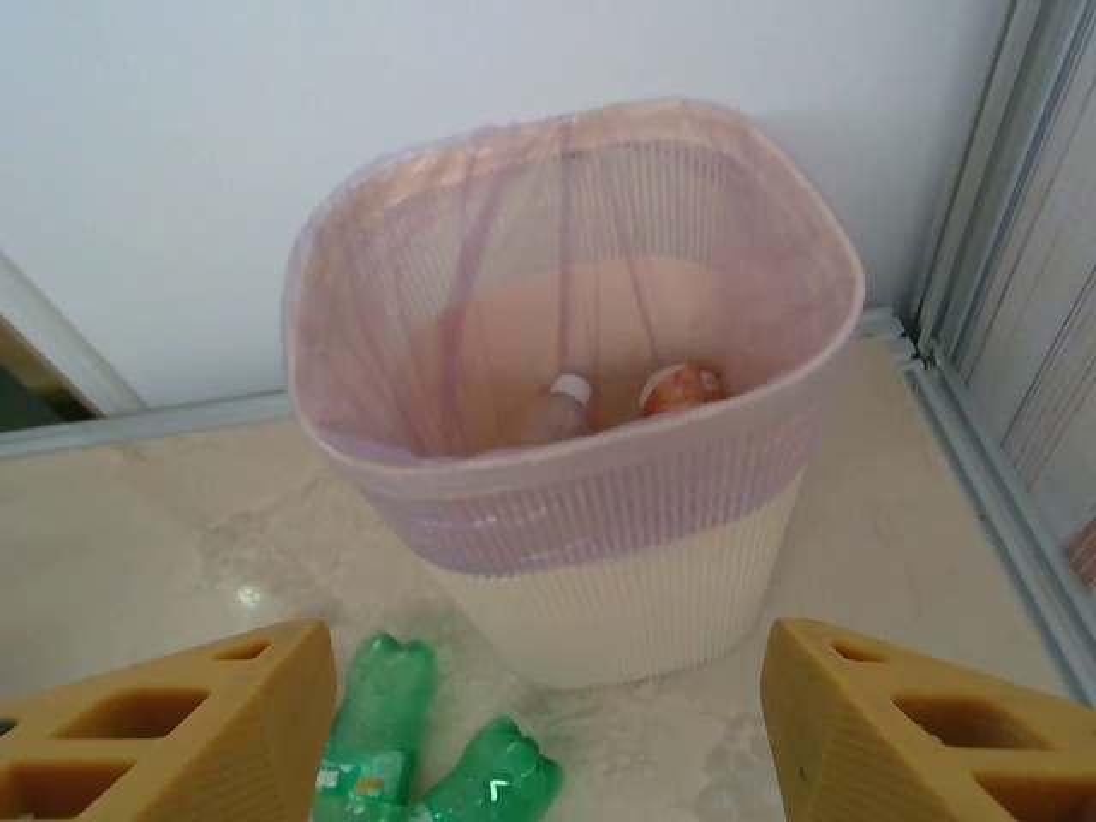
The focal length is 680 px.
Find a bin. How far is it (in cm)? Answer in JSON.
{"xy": [613, 244], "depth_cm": 45.6}
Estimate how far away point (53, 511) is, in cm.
68.9
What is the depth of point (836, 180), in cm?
62.9
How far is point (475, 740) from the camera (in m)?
0.422
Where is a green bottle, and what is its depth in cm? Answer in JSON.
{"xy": [367, 769], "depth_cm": 41.4}
